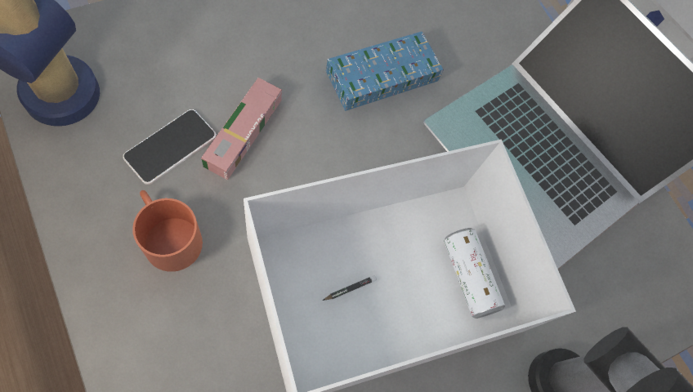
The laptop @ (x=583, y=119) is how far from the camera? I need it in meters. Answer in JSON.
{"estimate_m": 1.042}
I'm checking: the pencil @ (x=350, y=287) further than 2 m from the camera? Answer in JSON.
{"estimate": false}
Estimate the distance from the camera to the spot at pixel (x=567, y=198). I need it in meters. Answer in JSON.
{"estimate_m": 1.003}
